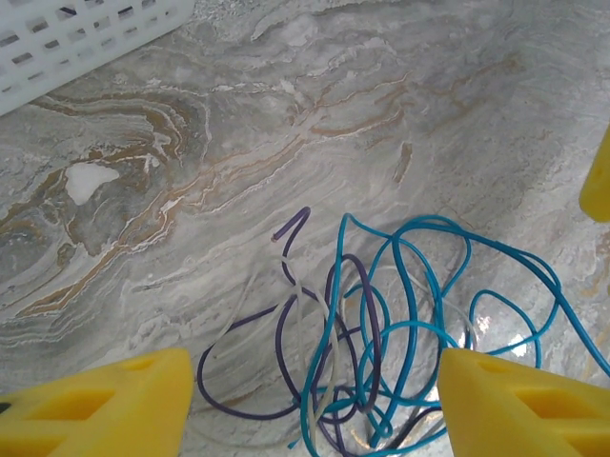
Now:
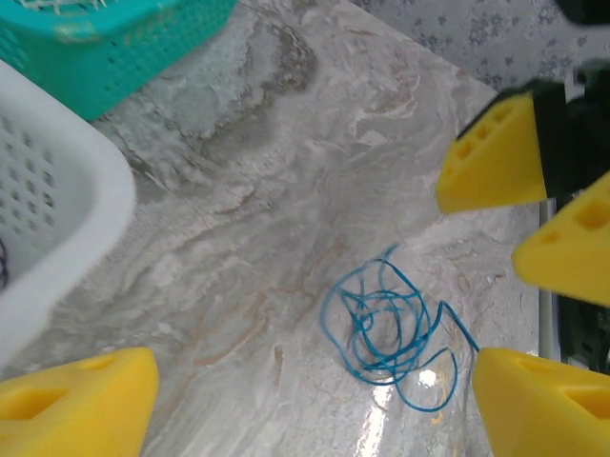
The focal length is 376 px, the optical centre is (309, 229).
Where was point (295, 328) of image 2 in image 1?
[433, 133]
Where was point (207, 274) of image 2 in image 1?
[343, 47]
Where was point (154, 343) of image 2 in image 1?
[273, 97]
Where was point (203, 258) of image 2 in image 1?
[343, 30]
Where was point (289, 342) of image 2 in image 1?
[422, 144]
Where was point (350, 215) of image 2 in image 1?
[534, 34]
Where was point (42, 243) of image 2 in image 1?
out of view
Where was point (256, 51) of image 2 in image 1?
out of view
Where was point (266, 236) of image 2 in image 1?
[421, 28]
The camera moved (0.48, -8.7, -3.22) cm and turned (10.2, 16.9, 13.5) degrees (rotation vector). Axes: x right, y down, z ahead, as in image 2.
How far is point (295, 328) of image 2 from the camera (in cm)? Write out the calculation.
Same point in image 1: (433, 133)
Lens distortion: small
Corrected for the turn = (433, 133) rotated by (-10.2, -16.9, -13.5) degrees = (301, 193)
Parallax in y = 193 − 328 = -135 px
Pixels from centre = 193 − 229 = -36 px
Depth = (focal length × move down − pixels from centre × move ahead) / parallax = (376 × (-8.7) − (-36) × (-3.22)) / (-135) = (-3271.2 − 115.92) / (-135) = -3387.12 / (-135) = 25.1 cm
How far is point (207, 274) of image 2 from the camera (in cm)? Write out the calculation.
Same point in image 1: (343, 47)
Lens distortion: small
Corrected for the turn = (343, 47) rotated by (-10.2, -16.9, -13.5) degrees = (198, 129)
Parallax in y = 129 − 274 = -145 px
Pixels from centre = 129 − 229 = -100 px
Depth = (focal length × move down − pixels from centre × move ahead) / parallax = (376 × (-8.7) − (-100) × (-3.22)) / (-145) = (-3271.2 − 322) / (-145) = -3593.2 / (-145) = 24.8 cm
